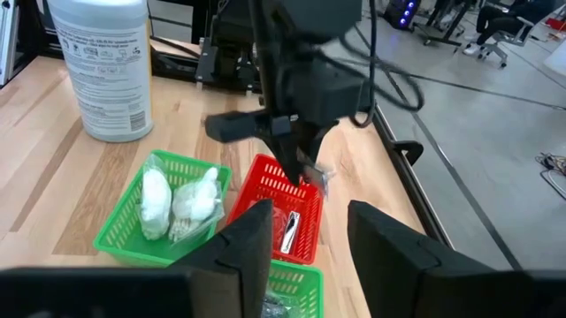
The estimated depth of the red basket at (268,185) from the camera is 46.7 cm.
For the fingers to line up with the red basket at (268,185), the hand should shift 3.6 cm left.
